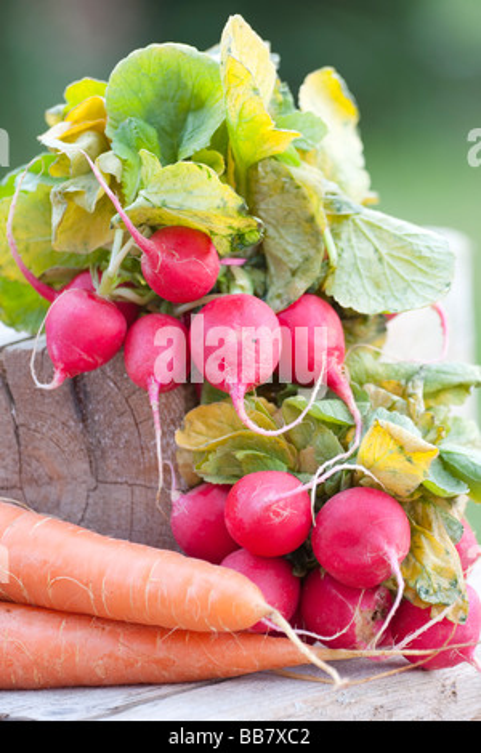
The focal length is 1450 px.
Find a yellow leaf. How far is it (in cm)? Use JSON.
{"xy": [339, 132], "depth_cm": 55.8}
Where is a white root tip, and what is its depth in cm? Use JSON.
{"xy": [305, 648], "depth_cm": 42.3}
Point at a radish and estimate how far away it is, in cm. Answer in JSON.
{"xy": [157, 364], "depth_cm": 47.2}
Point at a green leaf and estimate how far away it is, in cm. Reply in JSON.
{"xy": [249, 100], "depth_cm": 46.2}
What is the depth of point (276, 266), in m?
0.492
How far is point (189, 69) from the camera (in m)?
0.483
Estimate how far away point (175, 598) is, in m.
0.461
